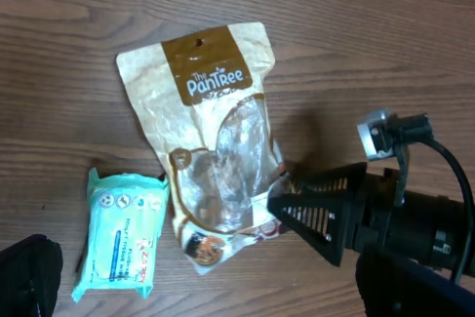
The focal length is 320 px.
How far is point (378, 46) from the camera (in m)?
0.372
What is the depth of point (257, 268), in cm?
37.1
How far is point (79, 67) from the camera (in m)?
0.285
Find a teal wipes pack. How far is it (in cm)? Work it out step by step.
Location: (128, 196)
Opposite edges: (113, 288), (130, 174)
Apparent span = √((130 − 113)² + (288 − 174)²) = 115 px
True span ≈ 10.8 cm
Depth = focal length × true span ÷ apparent span = 320 × 10.8 ÷ 115 = 30.1 cm
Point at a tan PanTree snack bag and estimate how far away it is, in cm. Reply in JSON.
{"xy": [192, 76], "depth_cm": 28.7}
